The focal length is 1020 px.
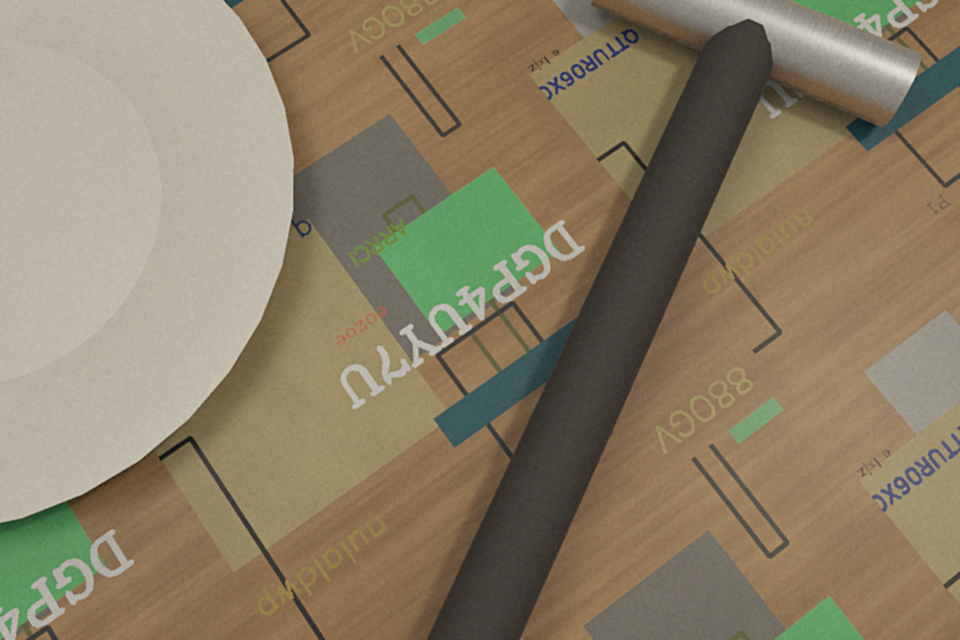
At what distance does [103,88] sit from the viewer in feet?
1.178

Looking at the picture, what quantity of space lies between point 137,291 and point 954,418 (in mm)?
272

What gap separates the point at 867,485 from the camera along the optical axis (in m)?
0.329

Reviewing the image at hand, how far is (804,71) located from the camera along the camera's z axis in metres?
0.345

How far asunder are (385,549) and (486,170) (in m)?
0.133

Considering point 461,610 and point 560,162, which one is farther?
point 560,162

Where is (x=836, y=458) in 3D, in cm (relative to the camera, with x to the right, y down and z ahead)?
(11.5, 4.5, 33.1)

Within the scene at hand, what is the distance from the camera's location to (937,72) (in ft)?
1.205

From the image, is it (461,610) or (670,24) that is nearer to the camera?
(461,610)

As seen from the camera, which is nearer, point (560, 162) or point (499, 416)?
point (499, 416)

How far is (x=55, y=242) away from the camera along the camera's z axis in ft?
1.128

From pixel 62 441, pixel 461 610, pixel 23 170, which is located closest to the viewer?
pixel 461 610

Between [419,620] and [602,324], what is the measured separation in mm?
108

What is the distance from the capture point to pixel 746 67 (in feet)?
1.114

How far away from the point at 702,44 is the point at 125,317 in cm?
21.6

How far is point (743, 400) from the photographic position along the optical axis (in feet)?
1.101

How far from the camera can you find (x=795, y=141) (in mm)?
360

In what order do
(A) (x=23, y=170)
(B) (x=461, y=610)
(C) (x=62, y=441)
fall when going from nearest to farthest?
1. (B) (x=461, y=610)
2. (C) (x=62, y=441)
3. (A) (x=23, y=170)

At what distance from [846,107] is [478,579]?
202 millimetres

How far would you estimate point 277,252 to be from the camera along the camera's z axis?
332 mm

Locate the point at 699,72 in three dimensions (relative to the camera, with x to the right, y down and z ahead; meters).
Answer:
(0.074, -0.083, 0.344)

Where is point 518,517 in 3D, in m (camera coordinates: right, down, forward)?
(0.011, 0.058, 0.300)

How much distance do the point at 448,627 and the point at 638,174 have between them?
6.51 inches
